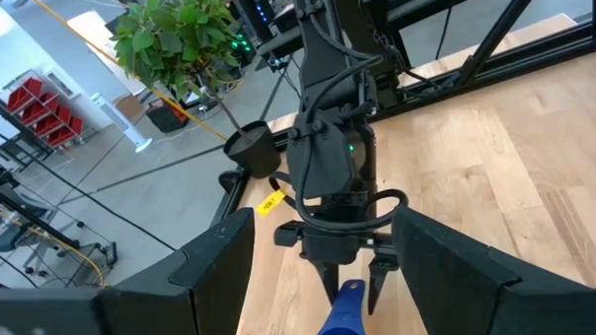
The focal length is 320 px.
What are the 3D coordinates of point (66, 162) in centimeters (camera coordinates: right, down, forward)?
(-390.8, -9.2, 530.9)

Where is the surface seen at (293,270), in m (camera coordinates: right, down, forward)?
(-0.007, 0.167, 0.515)

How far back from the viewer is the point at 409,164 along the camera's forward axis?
56.5 centimetres

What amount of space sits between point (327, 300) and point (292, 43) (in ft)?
2.89

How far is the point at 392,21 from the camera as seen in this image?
933 millimetres

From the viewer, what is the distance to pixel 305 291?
1.562ft

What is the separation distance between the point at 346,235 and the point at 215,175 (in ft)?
8.73

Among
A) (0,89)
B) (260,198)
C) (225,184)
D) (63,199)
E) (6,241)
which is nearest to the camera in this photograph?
(260,198)

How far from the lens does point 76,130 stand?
5340mm

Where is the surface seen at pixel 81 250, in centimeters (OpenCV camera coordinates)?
(-187.2, 72.0, 271.0)

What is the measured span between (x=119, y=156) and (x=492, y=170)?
208.35 inches

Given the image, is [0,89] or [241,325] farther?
[0,89]

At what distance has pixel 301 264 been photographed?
0.52 m

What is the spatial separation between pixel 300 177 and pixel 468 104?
0.47 m

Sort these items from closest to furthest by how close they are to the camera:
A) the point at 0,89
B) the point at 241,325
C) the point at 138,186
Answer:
the point at 241,325, the point at 138,186, the point at 0,89

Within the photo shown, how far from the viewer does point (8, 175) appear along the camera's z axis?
7.156 feet

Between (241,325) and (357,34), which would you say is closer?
(241,325)

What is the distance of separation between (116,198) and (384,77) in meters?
3.72

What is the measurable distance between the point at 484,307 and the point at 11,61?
656.8 cm

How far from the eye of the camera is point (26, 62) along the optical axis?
4.80 metres

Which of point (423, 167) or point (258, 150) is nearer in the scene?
point (423, 167)

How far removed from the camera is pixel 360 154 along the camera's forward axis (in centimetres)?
29.7

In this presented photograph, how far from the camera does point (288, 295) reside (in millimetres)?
485
